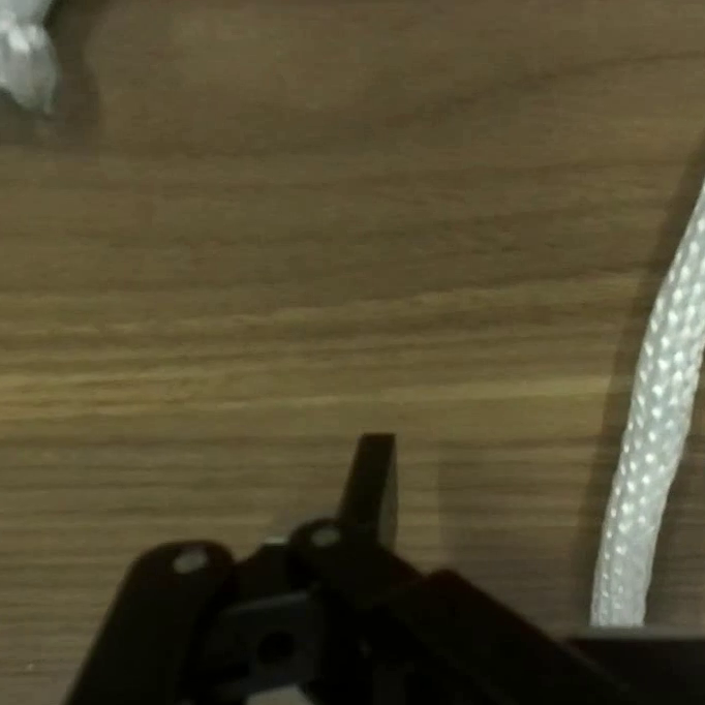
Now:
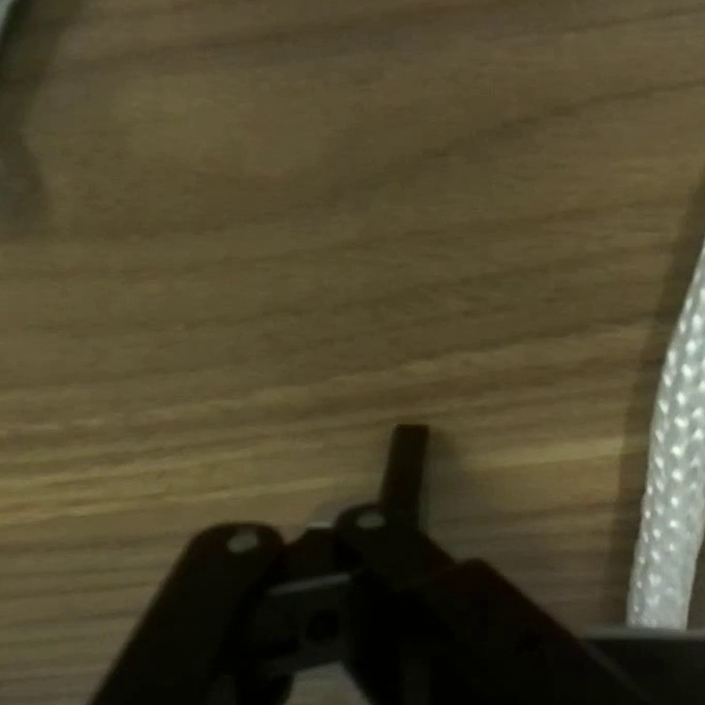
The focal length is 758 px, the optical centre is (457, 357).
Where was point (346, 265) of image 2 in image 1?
[371, 197]
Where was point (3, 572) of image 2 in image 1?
[30, 463]
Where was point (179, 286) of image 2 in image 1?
[216, 206]
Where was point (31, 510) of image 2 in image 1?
[61, 406]
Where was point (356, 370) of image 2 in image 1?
[372, 297]
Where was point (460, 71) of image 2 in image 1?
[490, 26]
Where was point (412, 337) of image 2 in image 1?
[426, 270]
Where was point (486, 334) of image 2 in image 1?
[493, 272]
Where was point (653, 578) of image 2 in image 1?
[628, 506]
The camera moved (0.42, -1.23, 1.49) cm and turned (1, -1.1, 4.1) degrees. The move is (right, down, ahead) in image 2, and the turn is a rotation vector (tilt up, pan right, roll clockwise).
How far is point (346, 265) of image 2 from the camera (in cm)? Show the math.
Match in image 1: (371, 197)
Lens distortion: small
Without the rotation = (371, 197) rotated by (-1, 1.1, -4.1) degrees = (375, 217)
Disparity in y = 217 - 265 = -48 px
Pixels from centre = 217 - 357 = -140 px
Depth = (focal length * move down - pixels from centre * move ahead) / disparity = (758 * (-1.23) - (-140) * 1.49) / (-48) = (-932.34 - (-208.6)) / (-48) = -723.74 / (-48) = 15.1 cm
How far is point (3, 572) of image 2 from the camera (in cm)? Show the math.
Match in image 1: (30, 463)
Lens distortion: small
Without the rotation = (30, 463) rotated by (-1, 1.1, -4.1) degrees = (57, 505)
Disparity in y = 505 - 572 = -67 px
Pixels from centre = 505 - 357 = 148 px
Depth = (focal length * move down - pixels from centre * move ahead) / disparity = (758 * (-1.23) - 148 * 1.49) / (-67) = (-932.34 - 220.52) / (-67) = -1152.86 / (-67) = 17.2 cm
